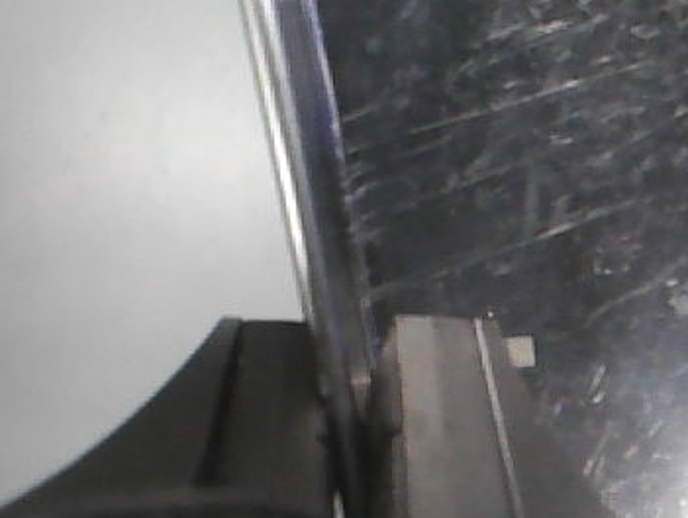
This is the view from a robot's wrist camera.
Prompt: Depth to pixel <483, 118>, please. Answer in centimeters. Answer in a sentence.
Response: From where the picture was taken, pixel <483, 118> is about 16.4 centimeters away.

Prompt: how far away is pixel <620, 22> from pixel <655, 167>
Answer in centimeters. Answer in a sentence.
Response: As the crow flies, pixel <655, 167> to pixel <620, 22> is 2.6 centimeters.

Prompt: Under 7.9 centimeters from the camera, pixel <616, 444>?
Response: Nope.

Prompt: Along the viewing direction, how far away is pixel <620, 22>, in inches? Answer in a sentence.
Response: From the lens, pixel <620, 22> is about 6.5 inches away.

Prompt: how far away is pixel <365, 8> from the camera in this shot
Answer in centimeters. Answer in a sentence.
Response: The camera sees pixel <365, 8> at a depth of 16.1 centimeters.

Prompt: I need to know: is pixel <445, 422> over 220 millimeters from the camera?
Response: Nope.

